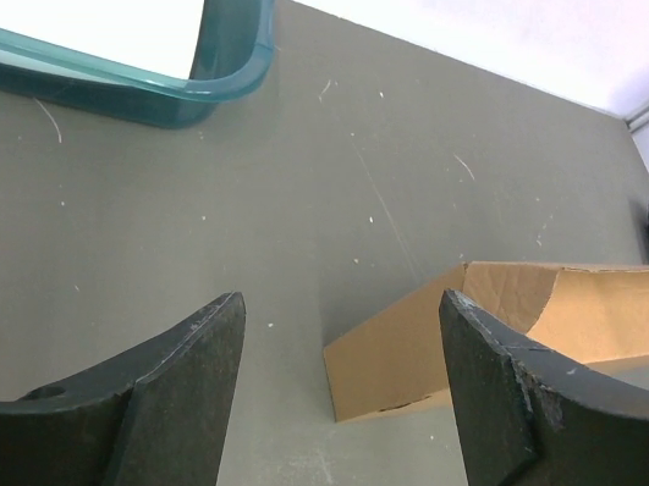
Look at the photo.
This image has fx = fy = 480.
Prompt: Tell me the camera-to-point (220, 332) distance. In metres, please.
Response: 0.123 m

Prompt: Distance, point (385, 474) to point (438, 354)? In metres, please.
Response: 0.156 m

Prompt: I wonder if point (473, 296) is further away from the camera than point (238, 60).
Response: No

